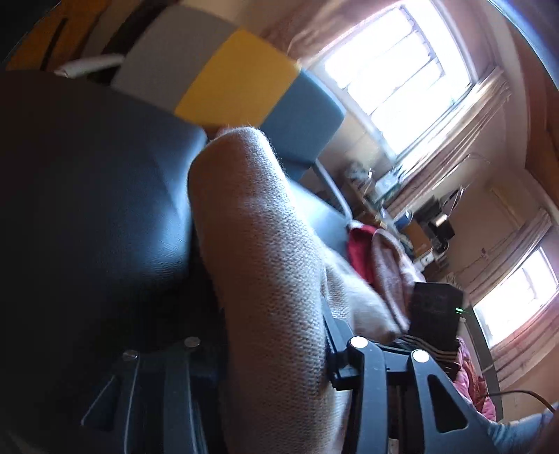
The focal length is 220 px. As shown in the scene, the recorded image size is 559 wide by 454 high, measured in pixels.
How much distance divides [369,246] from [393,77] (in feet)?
4.90

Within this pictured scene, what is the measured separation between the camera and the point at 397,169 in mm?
1556

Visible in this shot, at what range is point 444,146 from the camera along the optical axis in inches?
49.93

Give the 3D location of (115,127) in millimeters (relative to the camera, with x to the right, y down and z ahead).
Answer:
(-270, -192, 248)

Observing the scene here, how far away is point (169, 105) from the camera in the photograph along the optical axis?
746mm

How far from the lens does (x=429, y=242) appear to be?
6.337 feet

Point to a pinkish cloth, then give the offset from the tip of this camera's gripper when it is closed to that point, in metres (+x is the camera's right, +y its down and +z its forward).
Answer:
[391,265], offset (0.312, 0.029, 0.382)

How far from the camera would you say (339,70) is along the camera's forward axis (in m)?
1.04

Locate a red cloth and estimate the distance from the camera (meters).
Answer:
[363,248], 0.574 meters

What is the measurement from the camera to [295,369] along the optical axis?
76 millimetres

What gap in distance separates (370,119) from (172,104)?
1335 mm

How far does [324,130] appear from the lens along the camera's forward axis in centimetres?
104.3

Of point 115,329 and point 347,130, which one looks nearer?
point 115,329

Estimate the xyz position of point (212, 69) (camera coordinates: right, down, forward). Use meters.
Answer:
(-0.278, -0.764, 0.695)

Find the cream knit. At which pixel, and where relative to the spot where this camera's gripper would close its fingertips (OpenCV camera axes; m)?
(266, 265), offset (-0.004, -0.024, -0.037)

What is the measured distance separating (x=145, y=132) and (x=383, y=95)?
1655 mm

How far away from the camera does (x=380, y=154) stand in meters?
1.53

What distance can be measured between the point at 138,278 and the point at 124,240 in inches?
1.73

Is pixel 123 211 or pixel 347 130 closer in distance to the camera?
pixel 123 211

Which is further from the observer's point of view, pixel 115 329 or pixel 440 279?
pixel 440 279
